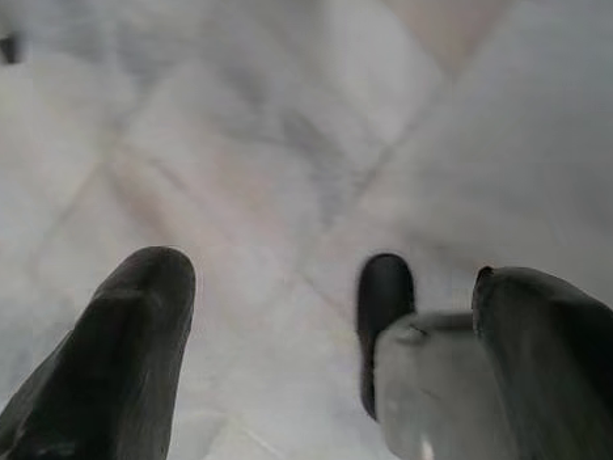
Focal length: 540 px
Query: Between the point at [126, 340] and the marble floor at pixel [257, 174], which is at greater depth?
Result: Farther: the marble floor at pixel [257, 174]
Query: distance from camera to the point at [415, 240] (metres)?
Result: That's 0.65 m.
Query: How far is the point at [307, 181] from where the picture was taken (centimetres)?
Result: Somewhere near 66 cm.
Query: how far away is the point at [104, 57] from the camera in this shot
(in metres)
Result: Around 0.67 m.
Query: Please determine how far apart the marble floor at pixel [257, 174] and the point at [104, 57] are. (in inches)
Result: About 10 in.
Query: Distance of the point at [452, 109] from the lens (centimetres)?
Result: That's 66 cm.
